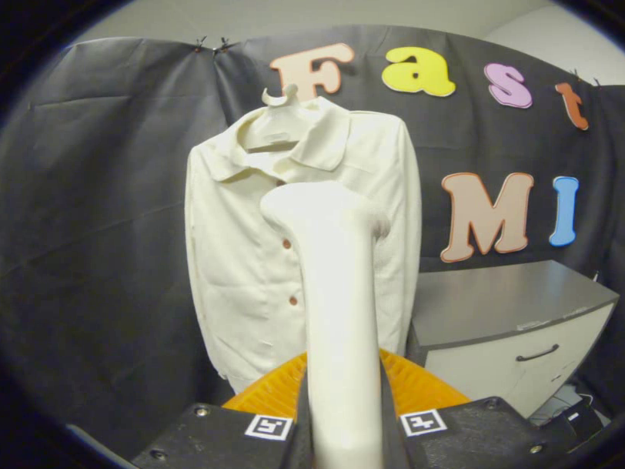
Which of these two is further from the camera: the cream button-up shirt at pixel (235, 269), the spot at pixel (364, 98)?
The spot at pixel (364, 98).

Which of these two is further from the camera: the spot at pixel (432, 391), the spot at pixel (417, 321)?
The spot at pixel (417, 321).

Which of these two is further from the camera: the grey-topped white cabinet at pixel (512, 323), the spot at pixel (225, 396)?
The spot at pixel (225, 396).

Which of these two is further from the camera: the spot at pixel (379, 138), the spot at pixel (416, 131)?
The spot at pixel (416, 131).

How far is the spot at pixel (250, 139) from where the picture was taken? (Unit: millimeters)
391mm.

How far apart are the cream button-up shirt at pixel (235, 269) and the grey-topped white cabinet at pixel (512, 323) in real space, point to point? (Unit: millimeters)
492mm.

